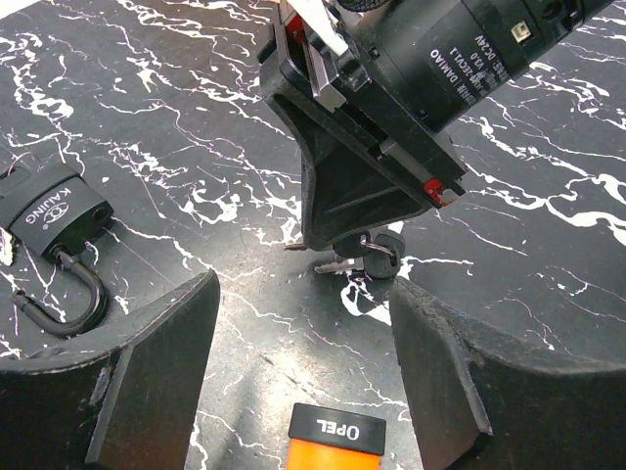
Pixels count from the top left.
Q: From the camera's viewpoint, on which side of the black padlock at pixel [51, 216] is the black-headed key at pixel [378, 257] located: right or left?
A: Right.
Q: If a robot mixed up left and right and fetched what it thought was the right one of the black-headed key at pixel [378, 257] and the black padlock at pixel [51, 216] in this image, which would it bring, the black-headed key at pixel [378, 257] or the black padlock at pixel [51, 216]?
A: The black padlock.
